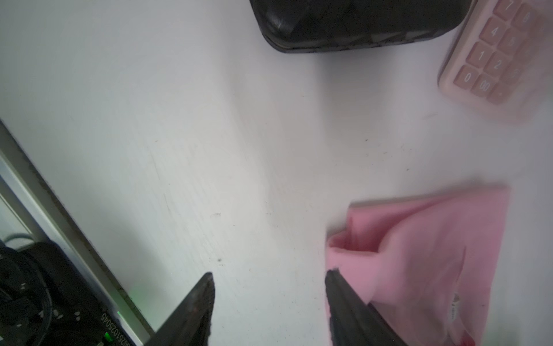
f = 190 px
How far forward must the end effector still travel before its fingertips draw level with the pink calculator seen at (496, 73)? 0.129 metres
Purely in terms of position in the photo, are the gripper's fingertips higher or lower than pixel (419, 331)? higher
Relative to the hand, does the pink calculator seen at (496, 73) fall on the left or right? right
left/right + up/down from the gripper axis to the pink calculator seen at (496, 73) right: 0.200 metres, up: 0.082 metres
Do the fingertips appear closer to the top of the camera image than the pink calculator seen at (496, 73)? no
